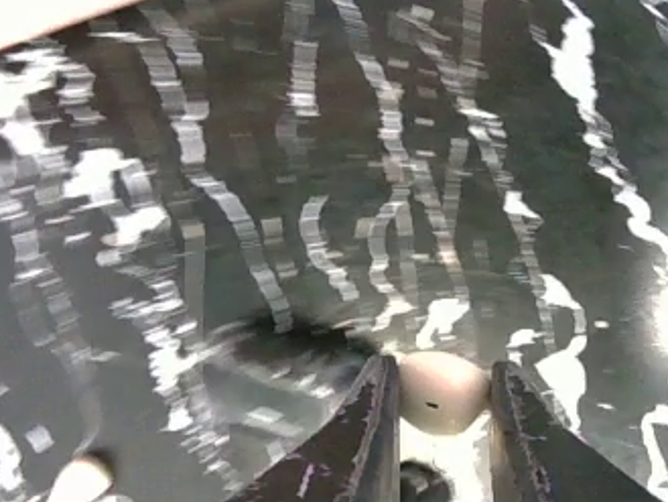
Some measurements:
how far apart the surface at (317, 39) and the surface at (459, 311)
(1) 8.2in
(2) 1.3in
(3) 2.4in
(4) 4.5in
4
how far apart the surface at (104, 25) and the surface at (616, 301)
(1) 8.9in
(2) 4.4in
1
how far apart the surface at (177, 494) and the surface at (620, 395)
(1) 4.7in
(2) 7.2in
(3) 3.1in
2
Compute the depth of the surface at (177, 494) in camera coordinates.
(1) 7.0in
(2) 13.1in
(3) 3.7in
(4) 2.0in
2
16in — is the surface at (315, 255) closer than that to the camera?
(1) Yes
(2) No
1
Checking: how far is the surface at (104, 25) from my camera right now?
(1) 13.1in
(2) 27.5in
(3) 6.2in
(4) 57.7in
1
Please report the distance between the lens and the surface at (317, 39).
(1) 11.9in
(2) 33.8in
(3) 20.0in
(4) 7.0in
1
